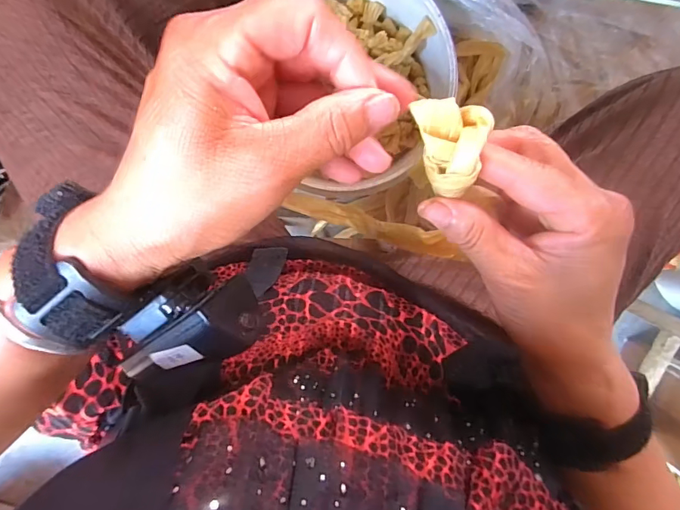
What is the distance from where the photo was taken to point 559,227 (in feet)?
0.622

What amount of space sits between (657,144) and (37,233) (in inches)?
15.52

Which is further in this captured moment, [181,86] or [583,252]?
[583,252]

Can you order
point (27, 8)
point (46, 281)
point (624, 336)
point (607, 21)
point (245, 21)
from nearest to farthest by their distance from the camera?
point (245, 21)
point (46, 281)
point (27, 8)
point (607, 21)
point (624, 336)

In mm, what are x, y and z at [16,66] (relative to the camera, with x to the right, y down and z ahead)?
(-223, -131, 302)

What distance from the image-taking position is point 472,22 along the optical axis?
0.486 meters

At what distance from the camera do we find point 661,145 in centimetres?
32.0

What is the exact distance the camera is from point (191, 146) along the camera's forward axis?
146 millimetres

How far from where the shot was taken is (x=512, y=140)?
0.667 ft

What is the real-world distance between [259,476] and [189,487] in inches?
0.96

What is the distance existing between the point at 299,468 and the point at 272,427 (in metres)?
0.027

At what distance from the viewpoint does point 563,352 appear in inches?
7.98

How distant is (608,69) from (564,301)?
0.438 meters

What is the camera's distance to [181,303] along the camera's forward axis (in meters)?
0.197

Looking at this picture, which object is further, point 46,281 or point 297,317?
point 297,317

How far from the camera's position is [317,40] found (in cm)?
15.4

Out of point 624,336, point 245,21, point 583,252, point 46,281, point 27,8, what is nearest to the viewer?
point 245,21

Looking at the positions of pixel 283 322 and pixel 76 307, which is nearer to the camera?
pixel 76 307

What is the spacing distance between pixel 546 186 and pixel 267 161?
121 mm

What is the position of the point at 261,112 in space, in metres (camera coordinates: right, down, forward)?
(-0.029, -0.053, 0.158)

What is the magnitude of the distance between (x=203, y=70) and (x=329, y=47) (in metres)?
0.047

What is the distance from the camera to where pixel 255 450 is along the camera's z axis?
0.570 ft

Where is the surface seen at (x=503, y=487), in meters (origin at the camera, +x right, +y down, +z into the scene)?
(0.069, 0.097, 0.190)
